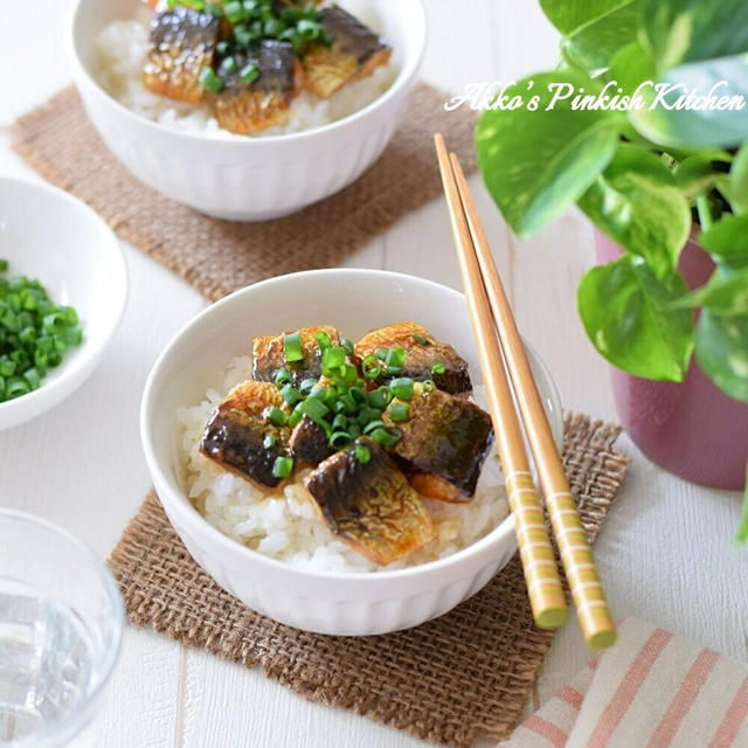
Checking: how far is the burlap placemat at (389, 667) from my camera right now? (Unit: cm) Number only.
61.4

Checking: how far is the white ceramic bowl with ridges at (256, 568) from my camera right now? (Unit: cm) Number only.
56.9

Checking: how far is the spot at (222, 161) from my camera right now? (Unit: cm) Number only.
72.6

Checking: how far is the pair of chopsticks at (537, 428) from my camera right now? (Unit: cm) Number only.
57.3

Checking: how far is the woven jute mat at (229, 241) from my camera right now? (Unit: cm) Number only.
77.4

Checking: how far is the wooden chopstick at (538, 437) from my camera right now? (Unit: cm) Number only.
57.0

